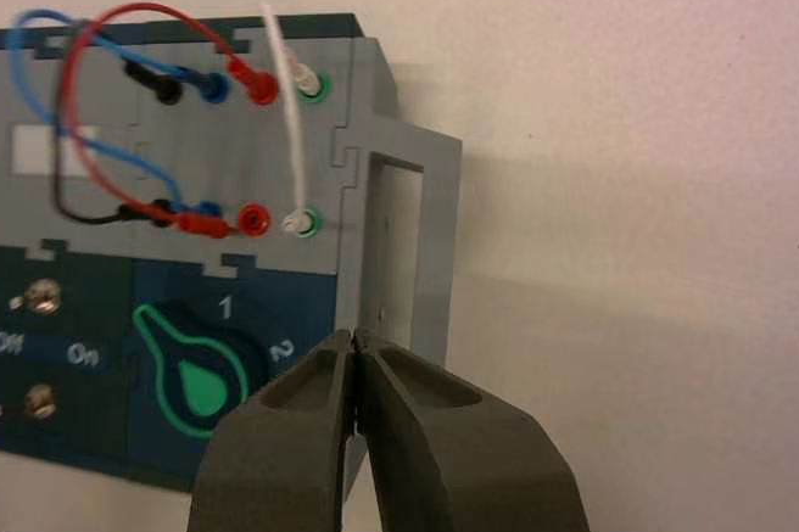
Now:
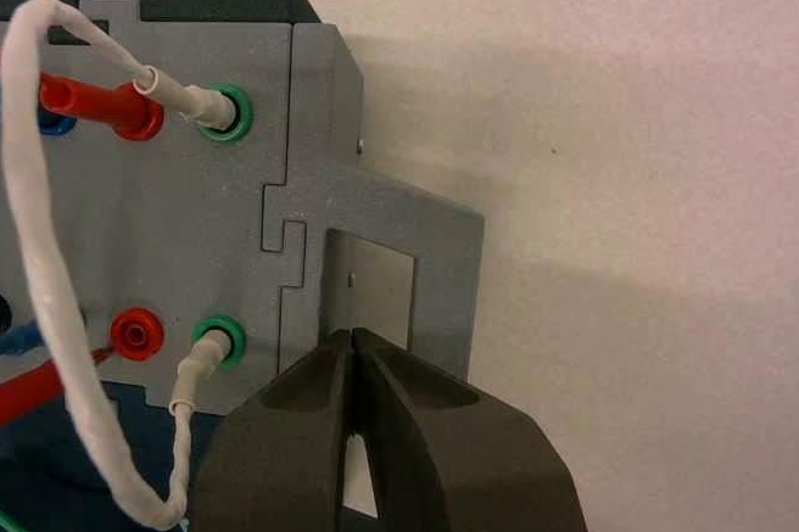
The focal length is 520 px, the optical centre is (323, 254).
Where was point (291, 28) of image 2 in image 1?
[352, 40]
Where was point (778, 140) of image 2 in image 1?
[686, 123]
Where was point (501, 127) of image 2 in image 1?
[492, 120]
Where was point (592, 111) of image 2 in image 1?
[555, 107]
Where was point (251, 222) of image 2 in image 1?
[326, 149]
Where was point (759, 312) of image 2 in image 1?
[687, 246]
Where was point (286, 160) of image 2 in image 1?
[348, 113]
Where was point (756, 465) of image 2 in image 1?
[699, 368]
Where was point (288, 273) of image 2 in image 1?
[347, 178]
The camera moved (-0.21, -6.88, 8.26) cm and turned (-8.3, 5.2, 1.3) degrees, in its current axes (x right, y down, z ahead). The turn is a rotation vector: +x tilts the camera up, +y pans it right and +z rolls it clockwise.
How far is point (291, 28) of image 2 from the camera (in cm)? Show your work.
Match in image 1: (352, 40)
Lens distortion: small
With the camera's turn undone = (352, 40) rotated by (8.3, -5.2, -1.3) degrees = (299, -54)
Shift in y = -54 − 28 = -82 px
Pixels from centre = -54 − 254 = -308 px
Depth = (focal length × move down − pixels from centre × move ahead) ÷ shift = (520 × (-6.88) − (-308) × 8.26) ÷ (-82) = (-3577.6 − (-2544.08)) ÷ (-82) = -1033.52 ÷ (-82) = 12.6 cm
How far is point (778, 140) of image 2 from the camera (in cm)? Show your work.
Match in image 1: (686, 123)
Lens distortion: small
With the camera's turn undone = (686, 123) rotated by (8.3, -5.2, -1.3) degrees = (631, 42)
Shift in x = 631 − 778 = -147 px
Pixels from centre = 631 − 323 = 308 px
Depth = (focal length × move right − pixels from centre × move ahead) ÷ shift = (520 × (-0.21) − 308 × 8.26) ÷ (-147) = (-109.2 − 2544.08) ÷ (-147) = -2653.28 ÷ (-147) = 18.0 cm
